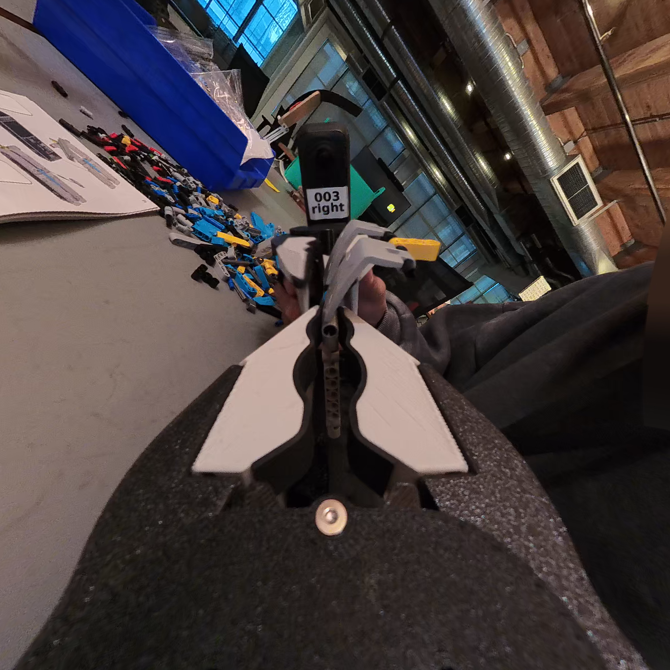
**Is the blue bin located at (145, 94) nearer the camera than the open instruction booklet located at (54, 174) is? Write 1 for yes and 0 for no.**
0

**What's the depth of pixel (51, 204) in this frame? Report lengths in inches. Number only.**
7.1

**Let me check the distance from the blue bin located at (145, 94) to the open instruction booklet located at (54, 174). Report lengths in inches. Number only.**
10.9

